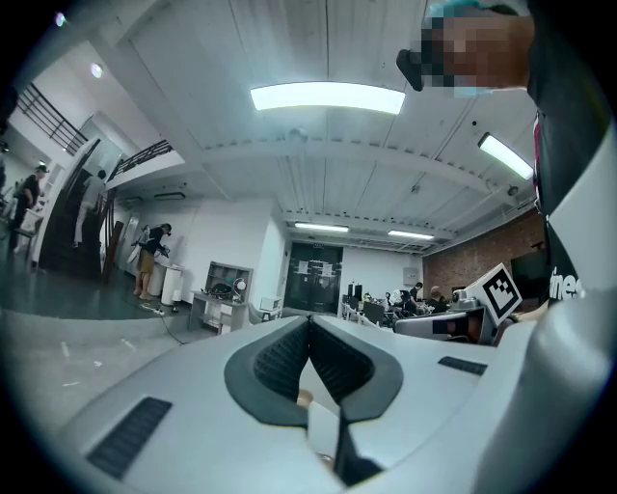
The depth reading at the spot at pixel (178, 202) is 3.43 metres.
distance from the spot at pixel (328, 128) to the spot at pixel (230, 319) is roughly 3.14 metres
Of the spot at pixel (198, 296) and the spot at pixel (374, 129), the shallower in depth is the spot at pixel (374, 129).
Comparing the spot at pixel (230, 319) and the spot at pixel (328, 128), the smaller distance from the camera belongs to the spot at pixel (328, 128).
